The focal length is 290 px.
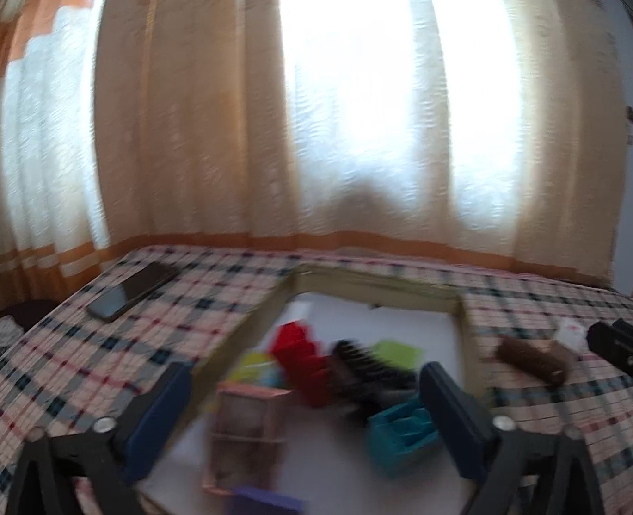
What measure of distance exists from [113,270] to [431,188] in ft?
1.89

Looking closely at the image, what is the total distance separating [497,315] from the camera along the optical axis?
326 mm

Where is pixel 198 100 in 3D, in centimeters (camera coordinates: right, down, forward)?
(-19.9, -27.9, 40.7)

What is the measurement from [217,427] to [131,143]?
1.777ft

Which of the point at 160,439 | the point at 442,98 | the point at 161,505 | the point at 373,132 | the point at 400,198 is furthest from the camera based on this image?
the point at 400,198

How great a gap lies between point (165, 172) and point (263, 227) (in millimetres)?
223

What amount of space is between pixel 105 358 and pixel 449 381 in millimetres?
313

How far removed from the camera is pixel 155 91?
1.298ft

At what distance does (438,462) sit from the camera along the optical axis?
145 mm

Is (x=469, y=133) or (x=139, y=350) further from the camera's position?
(x=469, y=133)

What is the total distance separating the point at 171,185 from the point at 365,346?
451 mm

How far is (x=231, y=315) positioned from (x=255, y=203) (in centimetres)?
22.8

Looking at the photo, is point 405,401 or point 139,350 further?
point 139,350

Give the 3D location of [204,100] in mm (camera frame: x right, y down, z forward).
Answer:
(-188, -277, 407)

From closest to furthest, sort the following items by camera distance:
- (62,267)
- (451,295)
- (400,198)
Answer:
(451,295)
(400,198)
(62,267)

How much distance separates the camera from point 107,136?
40.9cm

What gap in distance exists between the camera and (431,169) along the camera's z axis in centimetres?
41.3

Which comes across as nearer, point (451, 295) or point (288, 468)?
point (288, 468)

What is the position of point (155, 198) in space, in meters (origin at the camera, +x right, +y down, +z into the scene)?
(-0.318, -0.126, 0.493)

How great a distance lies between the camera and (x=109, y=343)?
25.1 centimetres

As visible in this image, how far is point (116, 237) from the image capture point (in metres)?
0.51

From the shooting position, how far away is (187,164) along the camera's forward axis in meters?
0.46

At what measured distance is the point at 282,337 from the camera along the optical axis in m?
0.19
